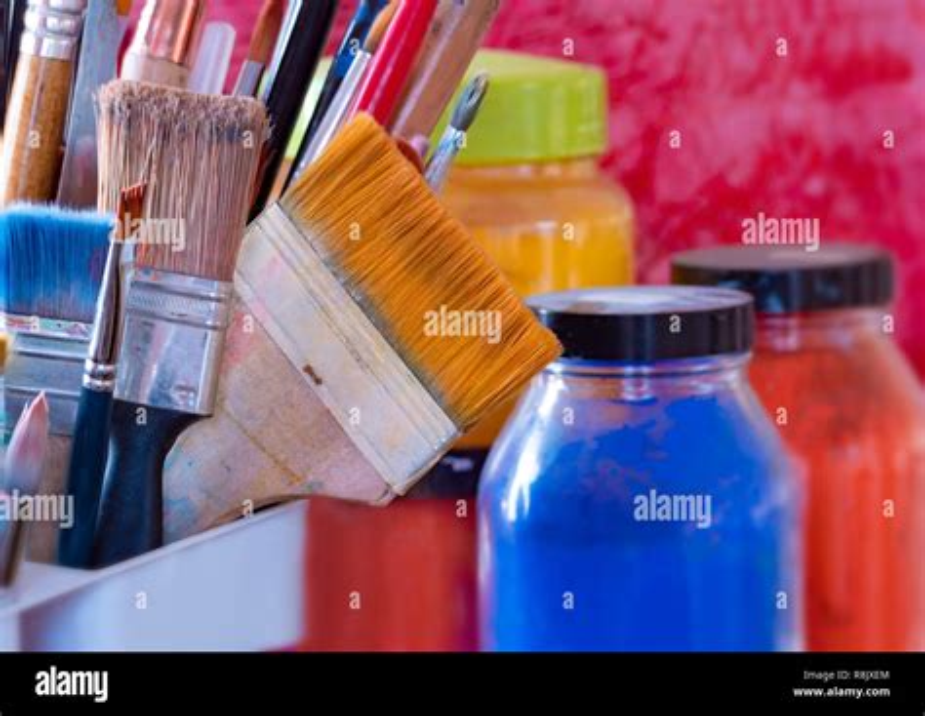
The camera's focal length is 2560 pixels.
Q: Could a parallel gripper set to 20 centimetres close around the orange bristle brush at (354, 342)?
A. Yes
B. No
A: A.
Q: What is the longest measurement of the black jar lid at (793, 276)?
A. 14 centimetres
B. 30 centimetres
C. 7 centimetres
D. 65 centimetres
A: C.
Q: what depth is the orange bristle brush at (354, 342) at
A. 131 centimetres
B. 39 centimetres
C. 240 centimetres
D. 72 centimetres
A: D.
Q: How far away does the wide flat brush at (168, 281) sit from the point where this was shot?
A. 17 centimetres
B. 145 centimetres
C. 71 centimetres
D. 35 centimetres
A: C.
Q: Would a 17 centimetres slot accommodate the blue paint jar at (643, 486) widthwise?
A. Yes
B. No
A: A.
